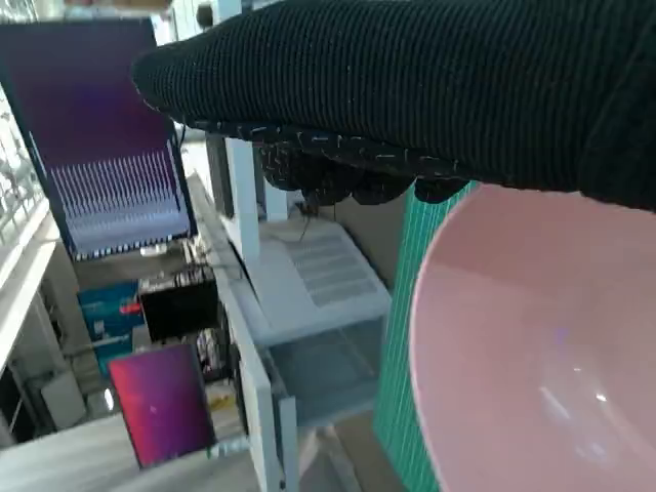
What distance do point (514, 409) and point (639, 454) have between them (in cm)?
4.7

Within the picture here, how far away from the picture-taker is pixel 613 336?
0.566ft

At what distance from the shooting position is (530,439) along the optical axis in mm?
188

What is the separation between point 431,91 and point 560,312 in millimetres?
157

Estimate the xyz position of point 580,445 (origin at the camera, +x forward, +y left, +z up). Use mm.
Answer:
(180, -112, -88)

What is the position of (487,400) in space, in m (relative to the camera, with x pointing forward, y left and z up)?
(0.195, -0.076, -0.074)

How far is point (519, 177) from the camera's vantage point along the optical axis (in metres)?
0.063

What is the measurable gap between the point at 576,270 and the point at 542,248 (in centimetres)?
1.7

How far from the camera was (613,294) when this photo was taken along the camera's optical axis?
16.8 centimetres

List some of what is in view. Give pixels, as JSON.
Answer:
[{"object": "dark knitted band", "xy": [431, 91]}]

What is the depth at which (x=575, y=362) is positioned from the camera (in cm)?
18.5

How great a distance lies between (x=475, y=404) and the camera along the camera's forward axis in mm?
194

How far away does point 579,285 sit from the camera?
0.573ft

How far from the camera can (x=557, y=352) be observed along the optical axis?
0.188 metres

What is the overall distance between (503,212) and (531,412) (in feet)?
0.320
